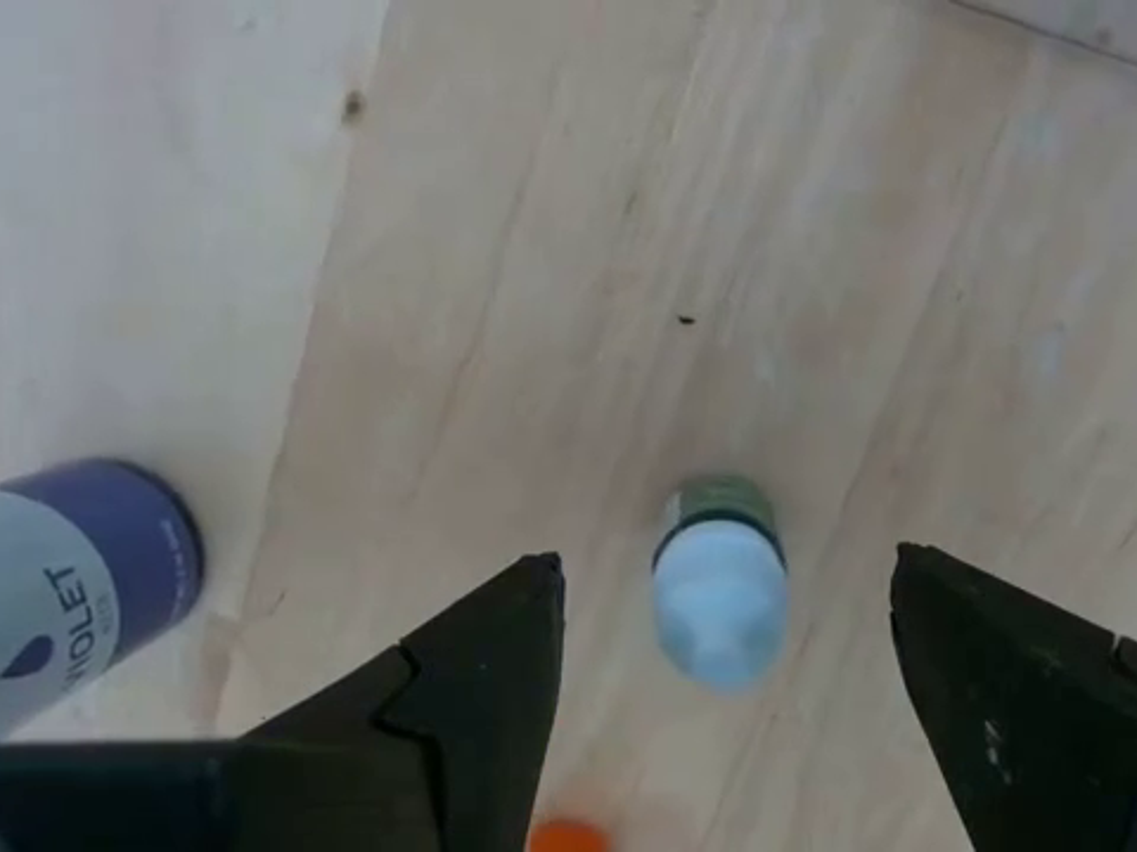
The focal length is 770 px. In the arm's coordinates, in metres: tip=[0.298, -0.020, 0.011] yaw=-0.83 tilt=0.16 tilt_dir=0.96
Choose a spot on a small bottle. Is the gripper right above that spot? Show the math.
Small bottle: pixel (718, 581)
Spot straight below the gripper: (721, 567)
Gap right in the image: about -0.001 m
Gap up in the image: about 0.005 m
Image right, in the arm's axes = (cos(yaw), sin(yaw)) = (cos(-0.83), sin(-0.83)) = (0.675, -0.738)
Image up, in the arm's axes = (-sin(yaw), cos(yaw)) = (0.738, 0.675)
Move = gap right * image right + gap up * image up = -0.001 * (0.675, -0.738) + 0.005 * (0.738, 0.675) = (0.003, 0.004) m
New position = tip + move = (0.298, -0.020) + (0.003, 0.004) = (0.301, -0.016) m
Length of the move = sqrt(0.003^2 + 0.004^2) = 0.005 m
Lined up (within 0.02 m)? 0.005 < 0.02, so yes
